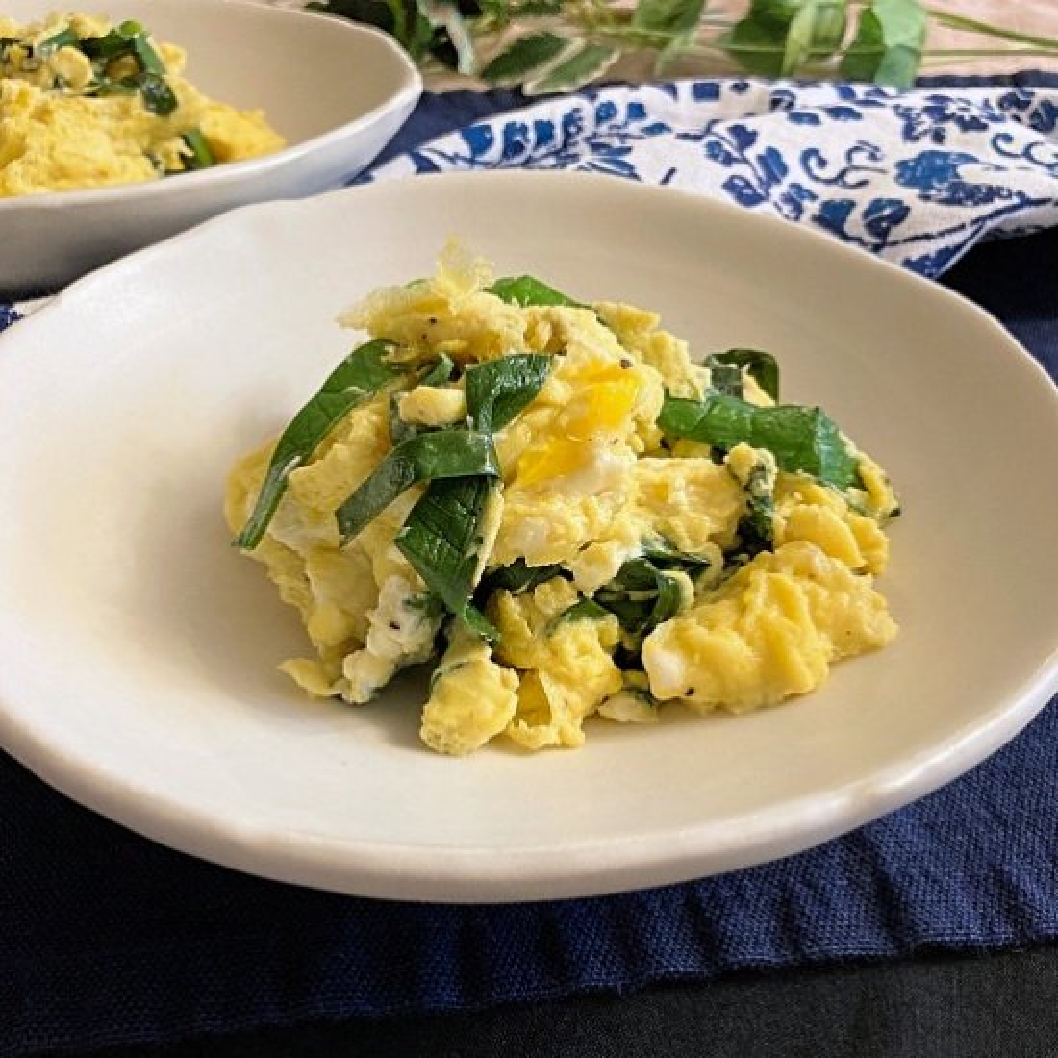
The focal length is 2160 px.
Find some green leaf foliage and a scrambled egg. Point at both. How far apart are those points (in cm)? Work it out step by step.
Green leaf foliage: at (316, 428), depth ≈ 43.4 cm
Scrambled egg: at (560, 518), depth ≈ 41.1 cm
Gap in the image plane ≈ 5.2 cm
Depth gap = 43.4 - 41.1 = 2.3 cm
Distance = √(gap in the image plane² + depth gap²) = √(5.2² + 2.3²) = 5.7 cm
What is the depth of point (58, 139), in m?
0.58
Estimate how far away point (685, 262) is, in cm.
51.6
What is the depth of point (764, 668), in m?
0.41
